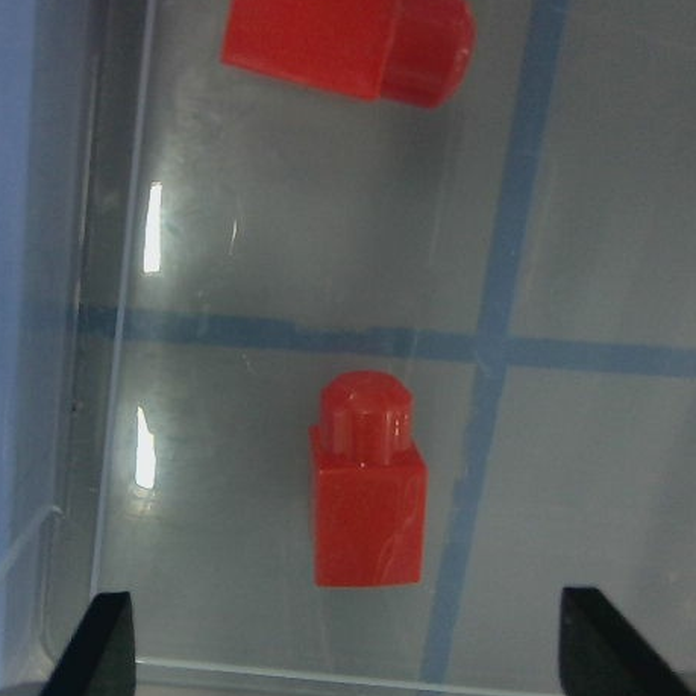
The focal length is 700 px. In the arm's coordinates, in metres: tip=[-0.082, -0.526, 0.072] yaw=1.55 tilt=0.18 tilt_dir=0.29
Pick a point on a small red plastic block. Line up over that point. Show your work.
Small red plastic block: pixel (367, 504)
Going straight down, the gripper lands at: (325, 523)
Offset right in the image ≈ 0.012 m
Offset up in the image ≈ 0.006 m
Image right, in the arm's axes = (cos(yaw), sin(yaw)) = (cos(1.55), sin(1.55)) = (0.021, 1.000)
Image up, in the arm's axes = (-sin(yaw), cos(yaw)) = (-1.000, 0.021)
Move = offset right × image right + offset up × image up = 0.012 × (0.021, 1.000) + 0.006 × (-1.000, 0.021) = (-0.006, 0.012) m
Goal = tip + move = (-0.082, -0.526) + (-0.006, 0.012) = (-0.088, -0.514) m
Length of the move = √((-0.006)² + 0.012²) = 0.013 m
Lined up already (within 0.02 m)? 0.013 < 0.02, so yes
